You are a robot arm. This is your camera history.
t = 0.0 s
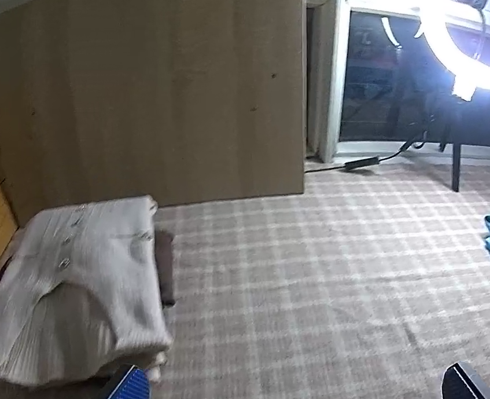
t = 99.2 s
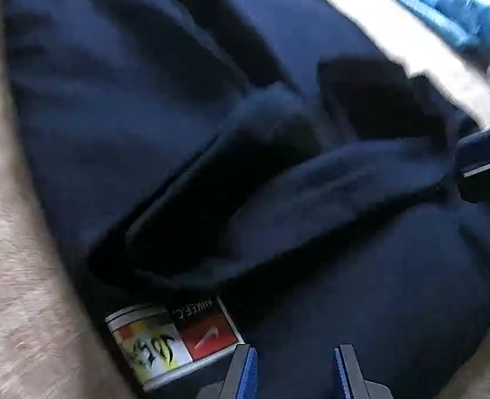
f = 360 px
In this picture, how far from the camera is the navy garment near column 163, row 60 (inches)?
7.0 inches.
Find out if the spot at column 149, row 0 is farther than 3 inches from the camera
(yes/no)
Yes.
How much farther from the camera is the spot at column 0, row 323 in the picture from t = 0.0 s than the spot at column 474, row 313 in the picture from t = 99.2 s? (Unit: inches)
6.8 inches.
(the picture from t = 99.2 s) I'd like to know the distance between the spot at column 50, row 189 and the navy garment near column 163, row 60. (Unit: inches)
3.4 inches.
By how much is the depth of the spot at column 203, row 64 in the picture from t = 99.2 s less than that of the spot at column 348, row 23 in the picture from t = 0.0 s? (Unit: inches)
16.1 inches.
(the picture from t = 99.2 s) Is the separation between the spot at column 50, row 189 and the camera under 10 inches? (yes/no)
Yes.
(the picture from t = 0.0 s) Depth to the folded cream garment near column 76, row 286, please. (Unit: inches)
13.8 inches.
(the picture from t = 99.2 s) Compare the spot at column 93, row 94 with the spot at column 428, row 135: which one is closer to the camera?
The spot at column 93, row 94.
